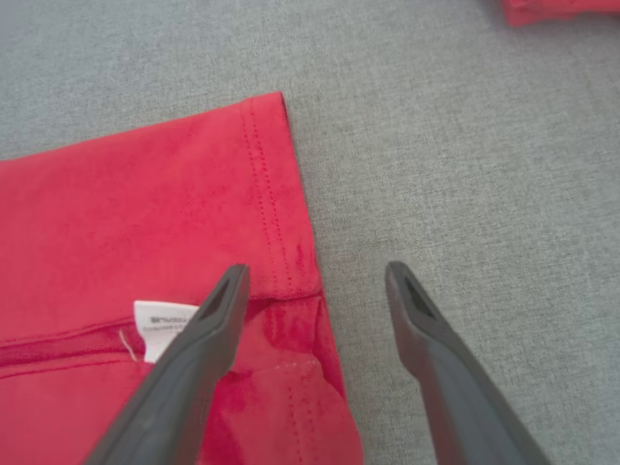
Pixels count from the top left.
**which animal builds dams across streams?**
beavers build dams out of branches and mud.

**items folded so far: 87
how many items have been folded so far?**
87 items

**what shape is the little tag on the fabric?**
roughly rectangular

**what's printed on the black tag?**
the tag is white, and its print is too blurry to read

**Distance of the surface at (327, 157) relative to the garment at (91, 216)?**
10.4 cm

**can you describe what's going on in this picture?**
a piece of red fabric with stitched edges and a small white tag is lying on a plain grey surface. two dark gripper fingers reach in from the bottom, and a bit of something else red shows at the top right corner.

